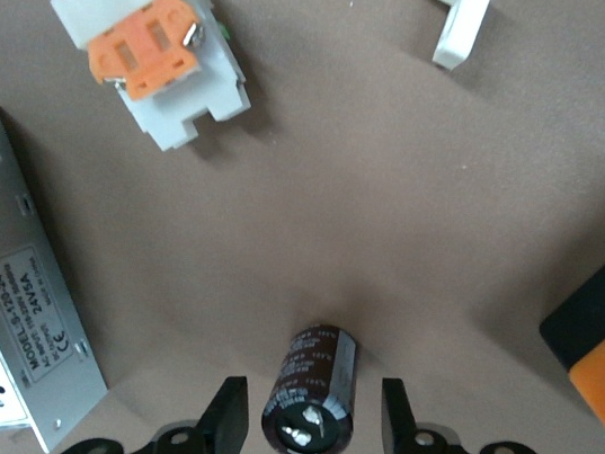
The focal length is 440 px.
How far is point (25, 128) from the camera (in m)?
0.164
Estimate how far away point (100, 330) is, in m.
0.188
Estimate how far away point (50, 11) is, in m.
0.151
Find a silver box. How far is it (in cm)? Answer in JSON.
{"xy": [23, 314], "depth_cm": 15.9}
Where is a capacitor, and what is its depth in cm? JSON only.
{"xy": [311, 391], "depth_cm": 13.7}
